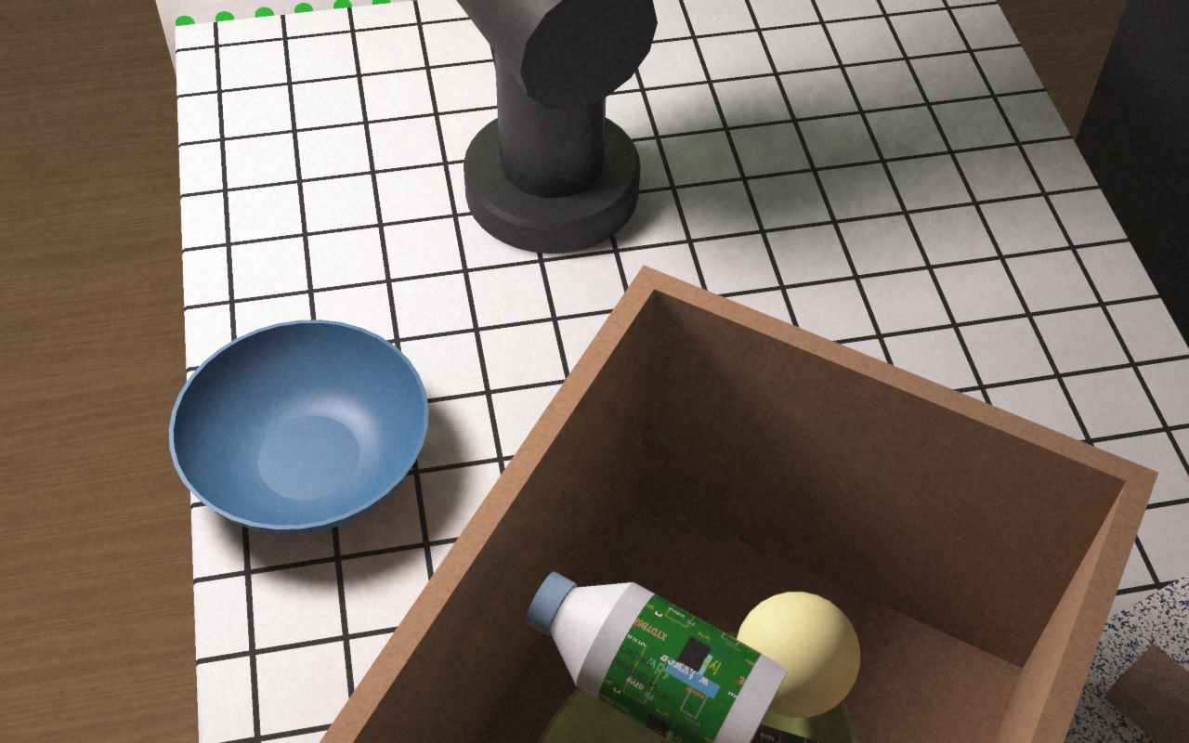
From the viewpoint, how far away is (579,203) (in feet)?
3.734

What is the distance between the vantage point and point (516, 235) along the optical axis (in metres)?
1.139

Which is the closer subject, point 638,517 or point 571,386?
point 571,386

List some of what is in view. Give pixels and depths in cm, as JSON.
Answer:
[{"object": "ball", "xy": [804, 650], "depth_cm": 76.5}]

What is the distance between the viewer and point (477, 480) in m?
1.025

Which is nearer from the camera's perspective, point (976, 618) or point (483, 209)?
point (976, 618)

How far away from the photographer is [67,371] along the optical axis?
214.4 centimetres

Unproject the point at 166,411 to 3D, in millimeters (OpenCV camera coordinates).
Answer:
(-608, 57, 2103)

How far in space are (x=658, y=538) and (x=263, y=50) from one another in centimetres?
59.3

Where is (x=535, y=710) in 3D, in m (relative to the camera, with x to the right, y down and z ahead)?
(-0.036, 0.210, 0.916)

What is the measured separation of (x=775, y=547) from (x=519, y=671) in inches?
7.58

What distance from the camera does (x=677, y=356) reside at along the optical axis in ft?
2.875

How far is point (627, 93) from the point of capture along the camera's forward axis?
1.266m

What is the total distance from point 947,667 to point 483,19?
0.531 metres

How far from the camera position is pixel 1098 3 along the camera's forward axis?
269.2 centimetres

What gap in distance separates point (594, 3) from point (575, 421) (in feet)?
1.071

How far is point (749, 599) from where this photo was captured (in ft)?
3.170

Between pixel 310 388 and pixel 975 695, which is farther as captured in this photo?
pixel 310 388
